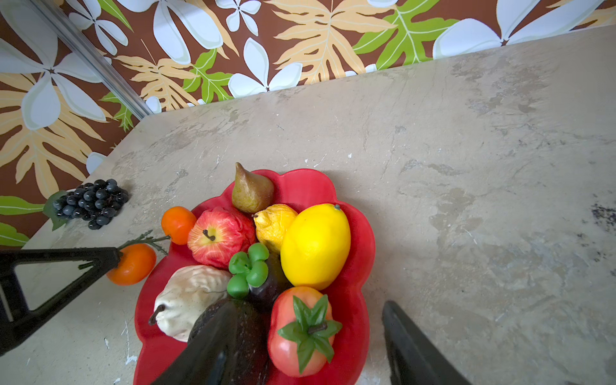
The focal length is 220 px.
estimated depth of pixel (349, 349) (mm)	158
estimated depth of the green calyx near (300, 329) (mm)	157
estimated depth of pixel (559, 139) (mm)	249
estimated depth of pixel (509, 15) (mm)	369
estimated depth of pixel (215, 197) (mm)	293
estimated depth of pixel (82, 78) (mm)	604
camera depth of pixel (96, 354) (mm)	271
